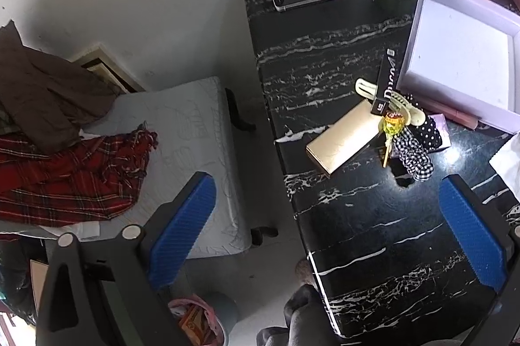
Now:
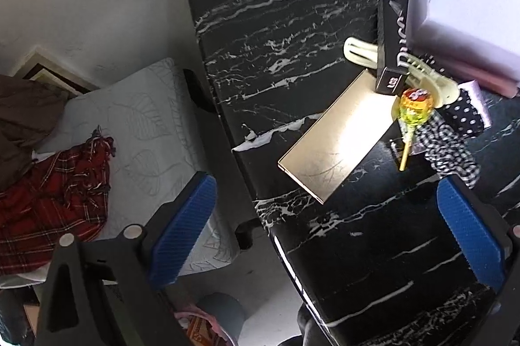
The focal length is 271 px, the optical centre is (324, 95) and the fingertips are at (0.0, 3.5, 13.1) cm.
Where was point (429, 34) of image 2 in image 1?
[411, 80]
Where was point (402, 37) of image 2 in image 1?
[390, 81]
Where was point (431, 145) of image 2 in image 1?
[402, 148]
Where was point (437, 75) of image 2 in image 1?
[411, 107]
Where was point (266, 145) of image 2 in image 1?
[298, 140]
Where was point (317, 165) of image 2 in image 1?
[330, 151]
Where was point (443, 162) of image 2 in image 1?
[409, 160]
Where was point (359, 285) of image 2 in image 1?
[347, 244]
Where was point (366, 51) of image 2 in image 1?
[369, 88]
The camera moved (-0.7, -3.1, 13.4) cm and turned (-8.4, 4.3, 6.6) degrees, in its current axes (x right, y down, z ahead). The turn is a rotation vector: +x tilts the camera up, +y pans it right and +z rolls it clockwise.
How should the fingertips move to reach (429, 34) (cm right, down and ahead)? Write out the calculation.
In image 1: (411, 80)
Lens distortion: small
Without the rotation = (411, 80) rotated by (8.4, -4.3, -6.6) degrees = (386, 31)
Parallax in x = 386 - 429 = -43 px
Pixels from centre = 386 - 324 = 62 px
Depth = (focal length * move right - pixels from centre * move ahead) / parallax = (271 * (-0.7) - 62 * 13.4) / (-43) = (-189.7 - 830.8) / (-43) = -1020.5 / (-43) = 23.7 cm
Right of the camera ~ 9.8 cm
Down from the camera ~ -5.7 cm
From the fingertips = (right, down, depth) - fingertips = (9.8, -5.7, 23.7) - (0.0, 3.5, 13.1) = (9.8, -9.2, 10.6) cm
Would closing now pinch that exact spot? no
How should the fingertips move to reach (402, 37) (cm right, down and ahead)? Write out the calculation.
In image 1: (390, 81)
Lens distortion: small
Without the rotation = (390, 81) rotated by (8.4, -4.3, -6.6) degrees = (366, 35)
Parallax in x = 366 - 402 = -36 px
Pixels from centre = 366 - 324 = 42 px
Depth = (focal length * move right - pixels from centre * move ahead) / parallax = (271 * (-0.7) - 42 * 13.4) / (-36) = (-189.7 - 562.8) / (-36) = -752.5 / (-36) = 20.9 cm
Right of the camera ~ 6.2 cm
Down from the camera ~ -4.7 cm
From the fingertips = (right, down, depth) - fingertips = (6.2, -4.7, 20.9) - (0.0, 3.5, 13.1) = (6.2, -8.2, 7.8) cm
Would closing now pinch that exact spot? no
